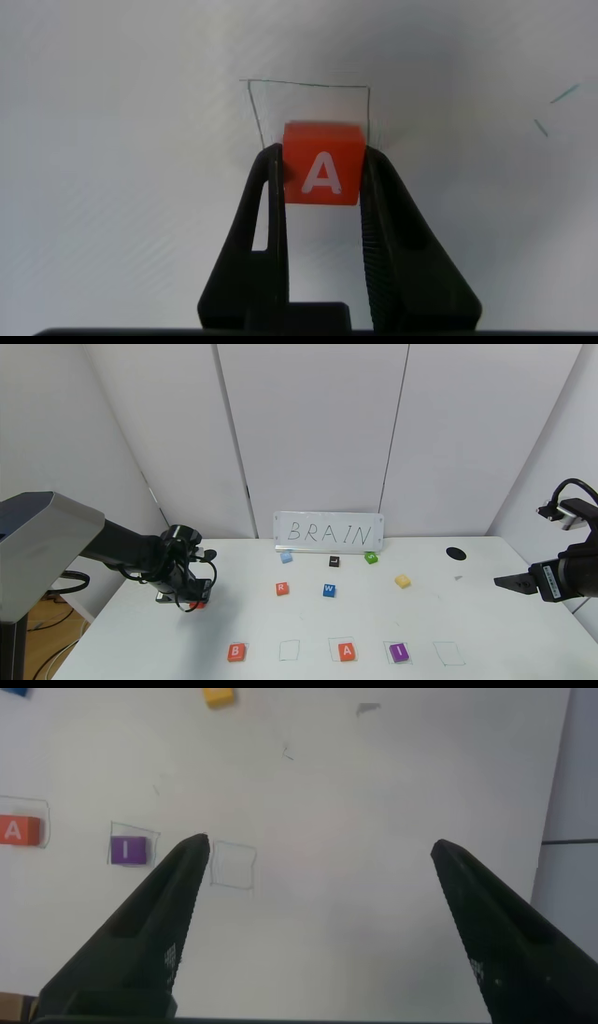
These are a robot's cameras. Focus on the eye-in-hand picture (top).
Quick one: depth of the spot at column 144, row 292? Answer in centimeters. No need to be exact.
17 centimeters.
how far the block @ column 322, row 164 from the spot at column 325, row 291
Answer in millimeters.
86 millimeters.
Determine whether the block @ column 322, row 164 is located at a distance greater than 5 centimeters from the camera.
Yes.
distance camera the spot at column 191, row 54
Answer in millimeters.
119 millimeters.
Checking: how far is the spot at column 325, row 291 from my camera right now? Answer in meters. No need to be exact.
0.16 meters.
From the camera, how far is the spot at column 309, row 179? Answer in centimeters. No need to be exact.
11 centimeters.
